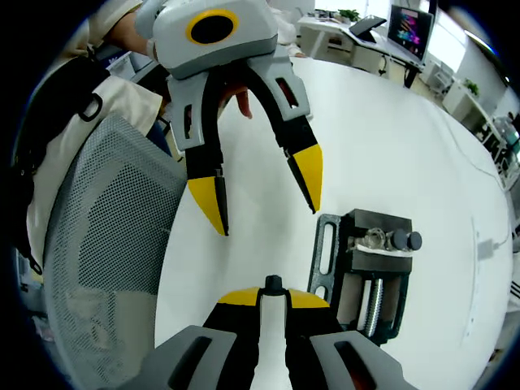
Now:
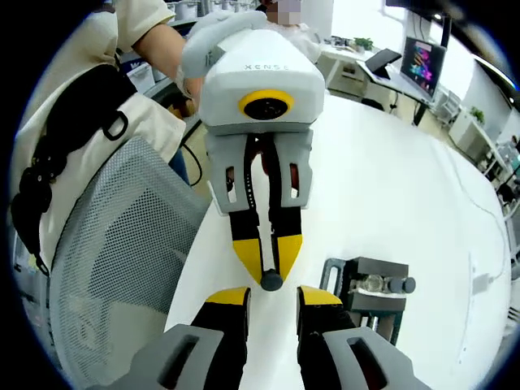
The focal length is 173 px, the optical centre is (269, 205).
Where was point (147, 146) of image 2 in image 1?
[122, 121]
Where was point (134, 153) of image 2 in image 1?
[110, 129]
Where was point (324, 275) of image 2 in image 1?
[318, 234]
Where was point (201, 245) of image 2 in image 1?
[186, 215]
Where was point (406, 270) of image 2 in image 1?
[409, 224]
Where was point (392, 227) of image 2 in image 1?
[388, 181]
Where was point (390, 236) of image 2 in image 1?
[388, 191]
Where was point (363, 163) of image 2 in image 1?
[352, 119]
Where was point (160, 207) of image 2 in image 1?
[141, 181]
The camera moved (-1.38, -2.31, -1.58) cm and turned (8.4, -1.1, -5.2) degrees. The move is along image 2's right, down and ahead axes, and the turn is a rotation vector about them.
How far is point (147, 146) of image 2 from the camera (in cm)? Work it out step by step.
In image 1: (122, 121)
Lens distortion: too large to triangulate
Depth ≈ 17.1 cm
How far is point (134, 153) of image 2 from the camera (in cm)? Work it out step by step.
In image 1: (110, 129)
Lens distortion: too large to triangulate
Depth ≈ 15.8 cm
